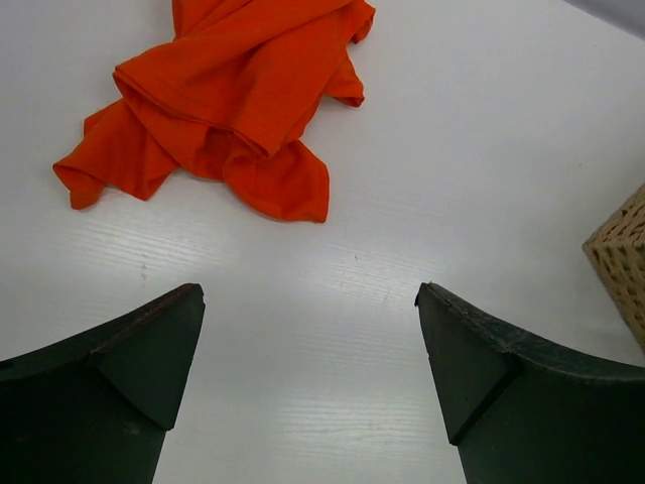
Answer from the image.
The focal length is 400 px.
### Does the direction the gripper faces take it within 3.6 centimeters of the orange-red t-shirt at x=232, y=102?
No

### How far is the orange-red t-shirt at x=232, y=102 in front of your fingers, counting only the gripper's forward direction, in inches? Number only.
7.7

